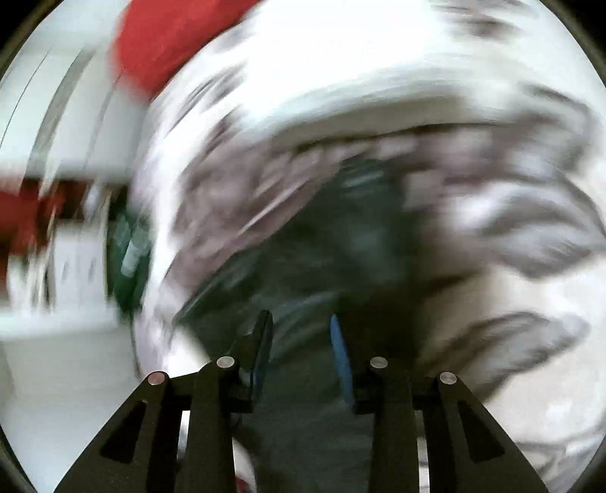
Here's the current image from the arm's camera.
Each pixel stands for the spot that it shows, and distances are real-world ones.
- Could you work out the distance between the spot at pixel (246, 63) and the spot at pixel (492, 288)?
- 44.0 cm
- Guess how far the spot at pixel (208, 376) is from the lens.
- 7.0 cm
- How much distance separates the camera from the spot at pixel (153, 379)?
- 6.5 cm
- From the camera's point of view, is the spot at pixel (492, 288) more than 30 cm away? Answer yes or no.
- No
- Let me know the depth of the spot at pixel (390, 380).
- 6.7 cm
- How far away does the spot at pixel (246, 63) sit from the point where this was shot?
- 27.8 cm
